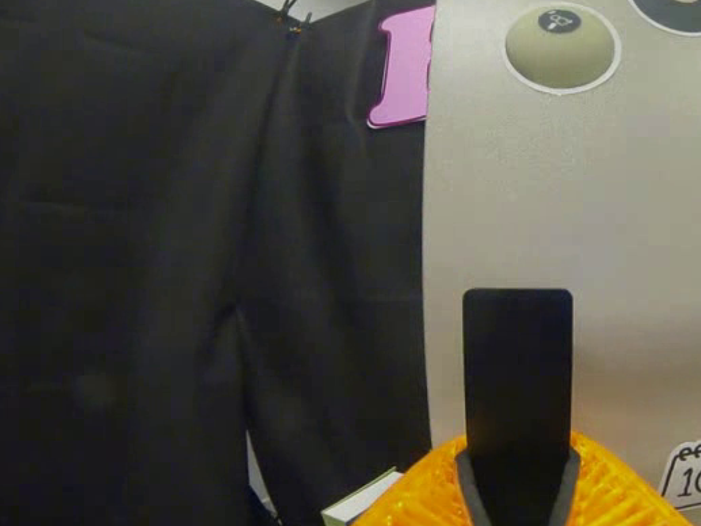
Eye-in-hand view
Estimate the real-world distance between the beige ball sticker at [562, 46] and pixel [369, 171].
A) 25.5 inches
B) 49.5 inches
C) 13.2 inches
A
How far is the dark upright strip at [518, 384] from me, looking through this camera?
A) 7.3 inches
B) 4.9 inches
B
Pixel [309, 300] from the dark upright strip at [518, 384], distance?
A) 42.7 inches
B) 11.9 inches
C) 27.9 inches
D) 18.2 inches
C
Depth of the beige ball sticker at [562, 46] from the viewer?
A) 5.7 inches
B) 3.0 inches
A
